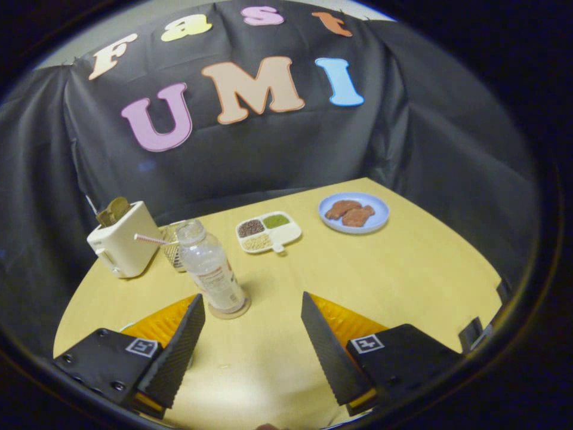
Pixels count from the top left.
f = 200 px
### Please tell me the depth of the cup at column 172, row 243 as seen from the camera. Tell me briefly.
Estimated at 36.6 centimetres.

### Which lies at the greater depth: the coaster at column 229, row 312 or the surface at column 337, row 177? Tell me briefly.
The surface at column 337, row 177, it's more distant.

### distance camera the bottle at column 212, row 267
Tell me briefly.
Estimated at 21.9 centimetres.

